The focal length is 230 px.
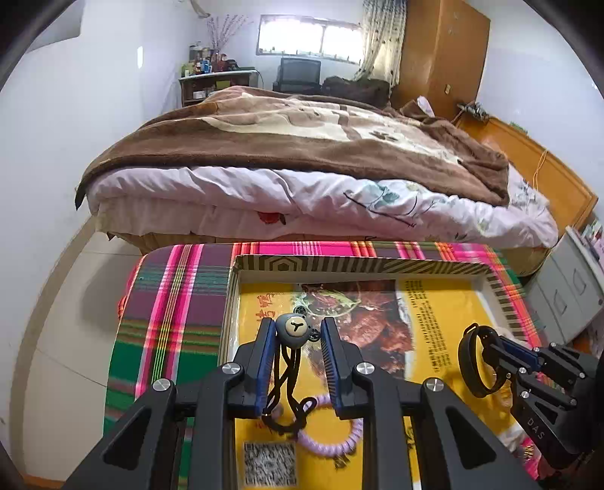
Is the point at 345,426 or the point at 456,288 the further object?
the point at 456,288

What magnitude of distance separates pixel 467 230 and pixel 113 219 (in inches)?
37.78

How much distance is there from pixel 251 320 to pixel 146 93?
6.509ft

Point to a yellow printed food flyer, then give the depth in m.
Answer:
(446, 313), 0.223 m

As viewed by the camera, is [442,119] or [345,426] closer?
[345,426]

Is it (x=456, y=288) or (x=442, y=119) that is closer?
(x=456, y=288)

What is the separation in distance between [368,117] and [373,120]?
116 mm

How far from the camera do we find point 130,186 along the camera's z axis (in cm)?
41.4

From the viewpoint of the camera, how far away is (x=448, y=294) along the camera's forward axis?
0.24 meters

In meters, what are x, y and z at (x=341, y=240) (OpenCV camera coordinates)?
(0.101, -0.056, 0.548)

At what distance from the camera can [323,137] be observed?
2.298ft

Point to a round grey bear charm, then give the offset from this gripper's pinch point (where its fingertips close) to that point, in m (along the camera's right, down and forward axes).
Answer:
(290,327), offset (-0.005, 0.001, -0.005)

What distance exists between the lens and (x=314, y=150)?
59.7 centimetres

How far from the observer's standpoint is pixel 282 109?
88.1 cm

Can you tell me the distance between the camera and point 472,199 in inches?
24.14

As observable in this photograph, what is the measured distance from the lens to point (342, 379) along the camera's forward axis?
0.07m

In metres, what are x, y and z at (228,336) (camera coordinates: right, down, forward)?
(-0.056, 0.057, 0.171)

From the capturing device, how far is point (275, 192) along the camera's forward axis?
48.1cm

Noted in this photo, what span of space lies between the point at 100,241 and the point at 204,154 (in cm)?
94.6
